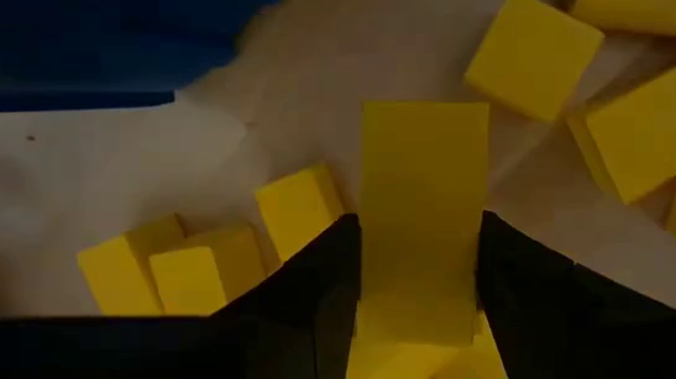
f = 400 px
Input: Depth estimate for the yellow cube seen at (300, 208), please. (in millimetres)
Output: 156 mm
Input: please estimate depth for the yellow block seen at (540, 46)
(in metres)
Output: 0.116 m
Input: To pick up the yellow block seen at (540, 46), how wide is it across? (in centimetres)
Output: 2.9 cm
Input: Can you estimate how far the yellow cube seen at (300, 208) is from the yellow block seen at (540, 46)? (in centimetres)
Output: 10.1 cm
